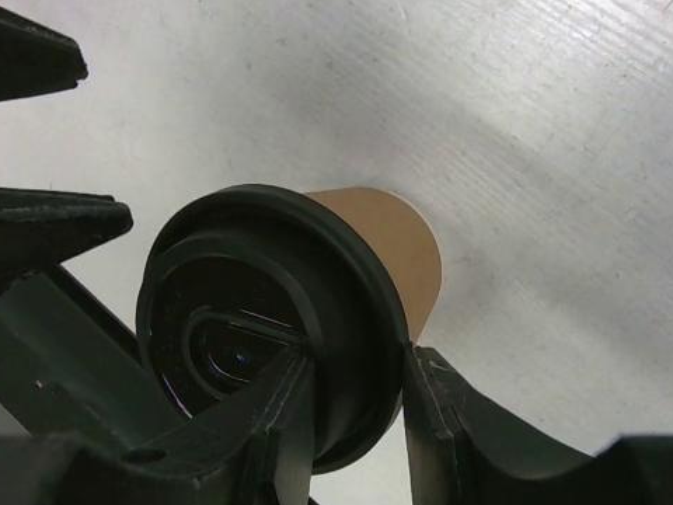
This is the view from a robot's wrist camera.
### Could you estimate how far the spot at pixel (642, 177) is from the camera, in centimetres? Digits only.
18.5

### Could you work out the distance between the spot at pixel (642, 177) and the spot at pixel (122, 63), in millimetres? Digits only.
239

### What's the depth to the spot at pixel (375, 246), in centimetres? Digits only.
17.1

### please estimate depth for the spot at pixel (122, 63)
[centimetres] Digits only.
27.7

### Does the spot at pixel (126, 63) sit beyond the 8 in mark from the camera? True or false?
True

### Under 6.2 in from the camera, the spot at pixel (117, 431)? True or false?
False

